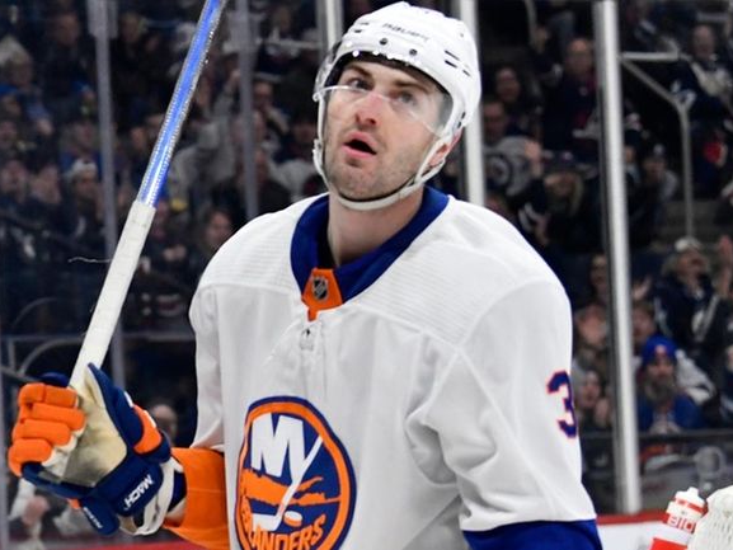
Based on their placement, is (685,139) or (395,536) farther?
(685,139)

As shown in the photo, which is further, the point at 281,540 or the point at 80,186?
the point at 80,186

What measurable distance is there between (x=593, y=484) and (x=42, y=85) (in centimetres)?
179

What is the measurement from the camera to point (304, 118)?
398 inches

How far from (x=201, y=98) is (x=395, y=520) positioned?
579 cm

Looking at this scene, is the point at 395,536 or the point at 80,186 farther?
the point at 80,186

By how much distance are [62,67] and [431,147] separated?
17.6 feet

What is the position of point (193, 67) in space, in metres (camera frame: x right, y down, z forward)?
(-0.19, -0.23, 4.71)

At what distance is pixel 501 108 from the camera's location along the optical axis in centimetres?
1056

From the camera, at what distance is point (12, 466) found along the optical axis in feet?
14.1

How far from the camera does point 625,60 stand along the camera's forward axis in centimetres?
1054

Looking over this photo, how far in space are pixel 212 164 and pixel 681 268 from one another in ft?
4.79

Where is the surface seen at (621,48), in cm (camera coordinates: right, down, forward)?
(63, -56, 1050)

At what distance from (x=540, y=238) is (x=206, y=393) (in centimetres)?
596

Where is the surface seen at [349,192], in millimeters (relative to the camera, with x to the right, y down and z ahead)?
(-17, -84, 4316)

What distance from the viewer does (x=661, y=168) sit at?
1082 cm

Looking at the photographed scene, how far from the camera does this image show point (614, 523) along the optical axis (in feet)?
33.0

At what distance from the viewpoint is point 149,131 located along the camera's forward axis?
982cm

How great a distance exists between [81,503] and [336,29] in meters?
5.39

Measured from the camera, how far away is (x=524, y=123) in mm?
10627

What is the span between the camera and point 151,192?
179 inches
